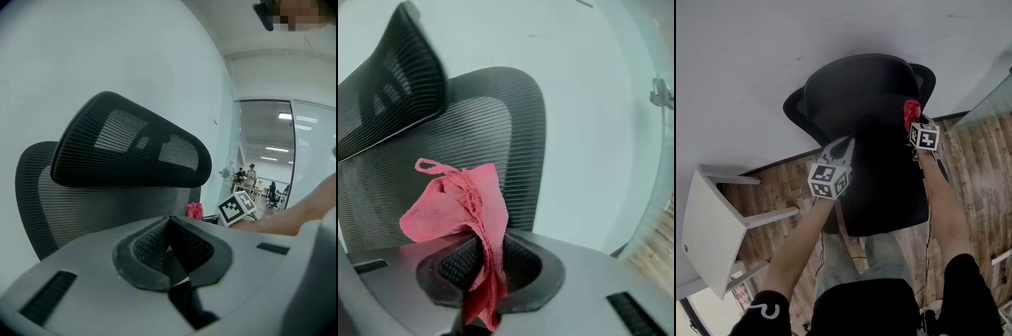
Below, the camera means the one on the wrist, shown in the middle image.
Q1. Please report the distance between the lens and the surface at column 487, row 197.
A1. 90 mm.

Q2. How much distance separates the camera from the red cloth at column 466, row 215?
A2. 91 mm.

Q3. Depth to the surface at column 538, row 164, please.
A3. 121 mm.

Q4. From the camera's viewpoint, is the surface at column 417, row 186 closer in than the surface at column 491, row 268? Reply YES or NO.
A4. NO.

